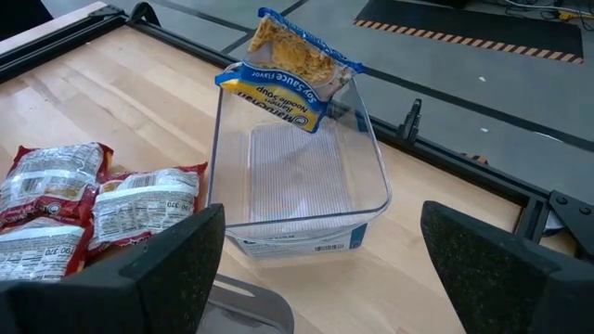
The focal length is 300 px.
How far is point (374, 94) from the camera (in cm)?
180.7
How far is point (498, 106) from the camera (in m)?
1.65
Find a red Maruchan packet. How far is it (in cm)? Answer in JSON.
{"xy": [147, 199], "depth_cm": 33.1}
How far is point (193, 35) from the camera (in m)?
2.45
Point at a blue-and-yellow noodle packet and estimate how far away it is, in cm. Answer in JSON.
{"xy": [291, 73], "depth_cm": 31.5}
